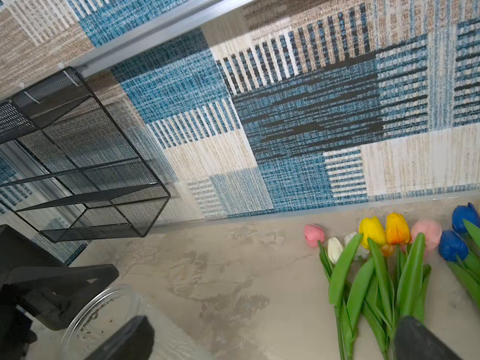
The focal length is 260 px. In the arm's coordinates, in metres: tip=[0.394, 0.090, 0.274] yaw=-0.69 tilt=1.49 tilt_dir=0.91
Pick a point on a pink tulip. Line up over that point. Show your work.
Pink tulip: pixel (432, 235)
Where the gripper would land: below the image
Gap right in the image ≈ 0.156 m
Gap up in the image ≈ 0.196 m
Image right, in the arm's axes = (cos(yaw), sin(yaw)) = (cos(-0.69), sin(-0.69)) = (0.771, -0.637)
Image up, in the arm's axes = (-sin(yaw), cos(yaw)) = (0.637, 0.771)
Move = gap right × image right + gap up × image up = 0.156 × (0.771, -0.637) + 0.196 × (0.637, 0.771) = (0.245, 0.052) m
Goal = tip + move = (0.394, 0.090) + (0.245, 0.052) = (0.639, 0.142) m
Length of the move = √(0.245² + 0.052²) = 0.250 m
Lined up before moving (within 0.02 m)? 0.250 ≥ 0.02, so no
